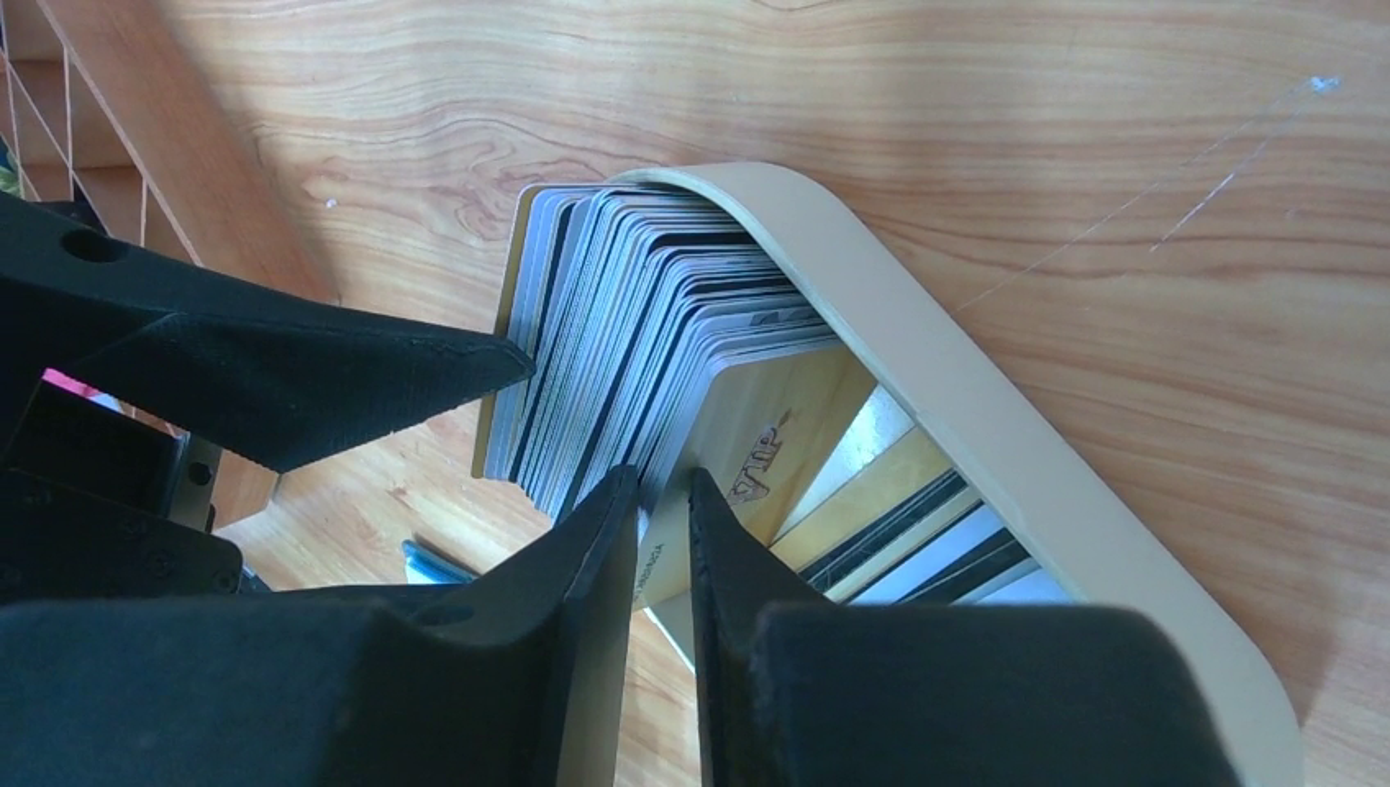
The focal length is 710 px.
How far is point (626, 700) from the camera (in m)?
0.289
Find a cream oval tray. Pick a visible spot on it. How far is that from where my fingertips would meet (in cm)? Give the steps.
Where the fingertips would meet: pixel (660, 482), depth ≈ 14.9 cm
Cream oval tray: pixel (1102, 556), depth ≈ 12.2 cm
Forward = object depth - fingertip depth = 12.2 - 14.9 = -2.7 cm
Right of the fingertips ≈ 7.8 cm
Down from the fingertips ≈ 1.0 cm
Total distance = sqrt(forward^2 + right^2 + down^2) = sqrt((-2.7)^2 + 7.8^2 + 1.0^2) = 8.3 cm
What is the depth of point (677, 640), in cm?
17.8
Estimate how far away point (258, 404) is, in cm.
14.9
